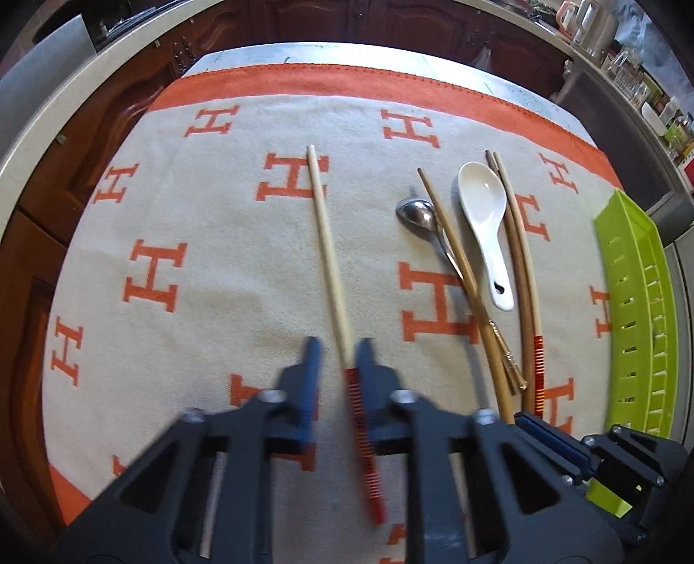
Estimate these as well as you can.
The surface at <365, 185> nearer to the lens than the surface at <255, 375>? nope
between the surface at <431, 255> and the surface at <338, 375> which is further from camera surface at <431, 255>
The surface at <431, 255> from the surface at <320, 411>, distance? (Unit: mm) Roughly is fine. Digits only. 105
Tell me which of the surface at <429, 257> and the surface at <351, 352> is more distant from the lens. surface at <429, 257>
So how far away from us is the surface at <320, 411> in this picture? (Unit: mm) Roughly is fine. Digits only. 116
